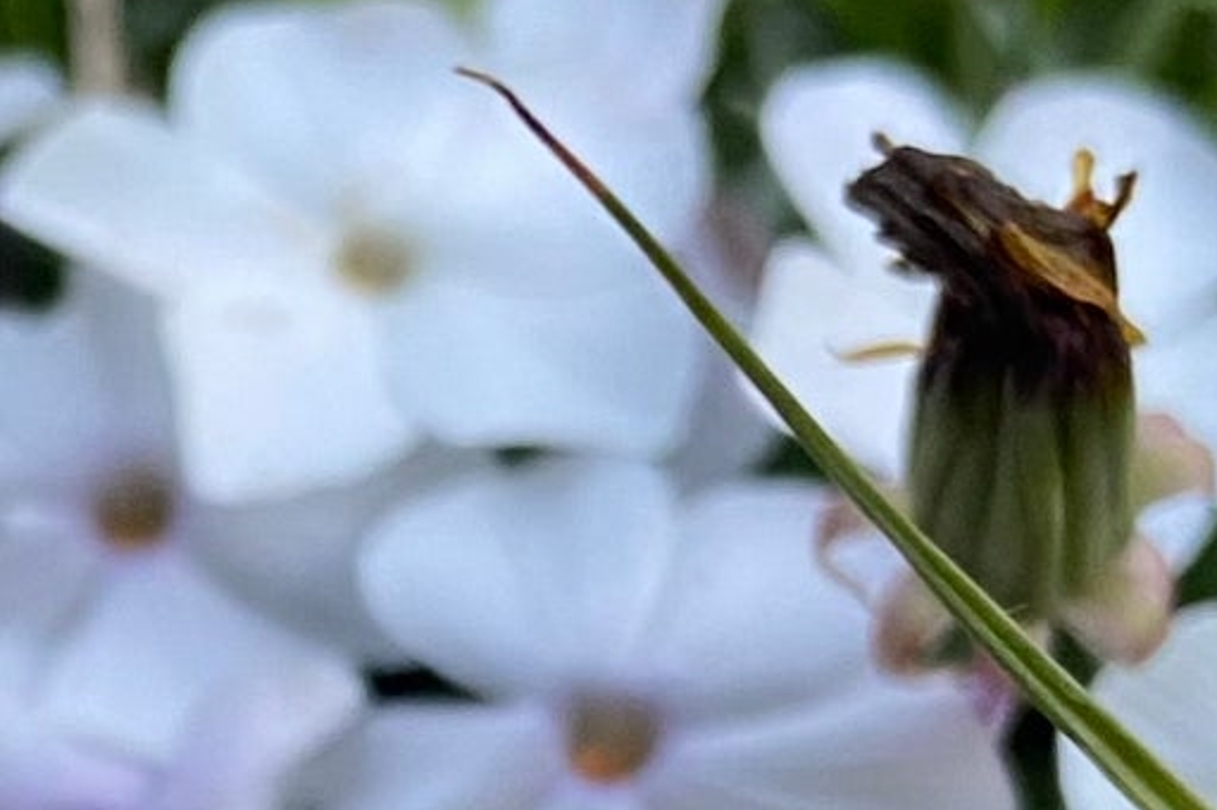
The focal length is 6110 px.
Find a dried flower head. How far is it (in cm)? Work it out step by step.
Location: (1030, 394)
Edge pixels: (963, 151), (1103, 651)
Apparent size = sqrt((1103 - 963)^2 + (651 - 151)^2) = 519 px
Actual size ≈ 1.3 cm
Depth = focal length * actual size / apparent size = 6110 * 1.3 / 519 = 15.3 cm
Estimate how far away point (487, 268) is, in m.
0.173
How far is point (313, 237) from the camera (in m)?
0.174
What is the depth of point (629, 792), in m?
0.168
